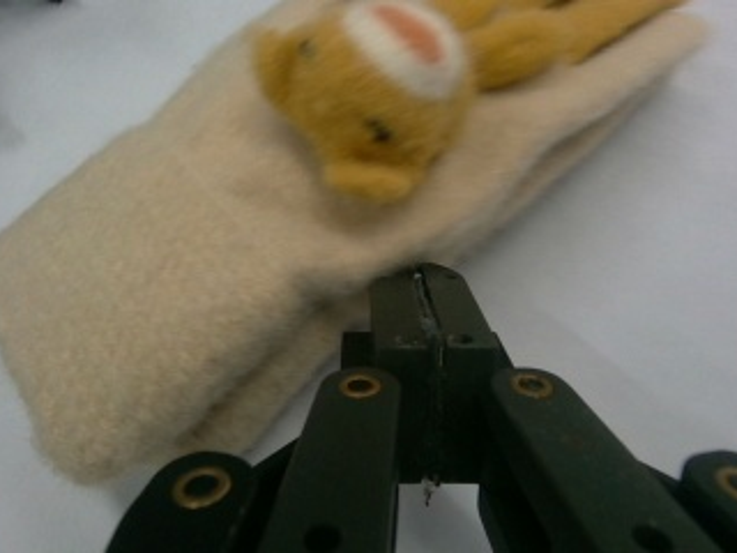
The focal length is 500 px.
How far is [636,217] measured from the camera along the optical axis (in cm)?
13.6

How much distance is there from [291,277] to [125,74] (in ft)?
0.50

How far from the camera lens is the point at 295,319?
0.330ft

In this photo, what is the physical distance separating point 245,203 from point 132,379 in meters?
0.05

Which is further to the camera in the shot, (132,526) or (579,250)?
(579,250)

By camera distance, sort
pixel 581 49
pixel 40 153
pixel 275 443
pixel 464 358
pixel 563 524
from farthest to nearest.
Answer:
pixel 40 153 > pixel 581 49 > pixel 275 443 > pixel 464 358 > pixel 563 524

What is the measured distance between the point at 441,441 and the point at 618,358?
6.7 centimetres

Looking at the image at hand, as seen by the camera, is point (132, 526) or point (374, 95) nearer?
point (132, 526)

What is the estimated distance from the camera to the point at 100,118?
18.9cm

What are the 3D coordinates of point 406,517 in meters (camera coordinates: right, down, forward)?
(0.008, 0.049, 0.101)

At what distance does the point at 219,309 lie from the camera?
0.371 feet

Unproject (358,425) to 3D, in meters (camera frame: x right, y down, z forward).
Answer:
(-0.001, 0.018, 0.061)

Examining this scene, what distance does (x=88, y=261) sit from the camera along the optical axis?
12.7 centimetres

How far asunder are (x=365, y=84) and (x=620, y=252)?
0.08 metres

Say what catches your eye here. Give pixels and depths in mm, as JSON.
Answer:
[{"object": "glove", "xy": [194, 286], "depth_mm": 116}]

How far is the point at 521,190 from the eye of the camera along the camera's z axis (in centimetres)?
13.7

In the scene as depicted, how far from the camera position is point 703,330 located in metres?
0.12

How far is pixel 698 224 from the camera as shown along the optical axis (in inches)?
5.22
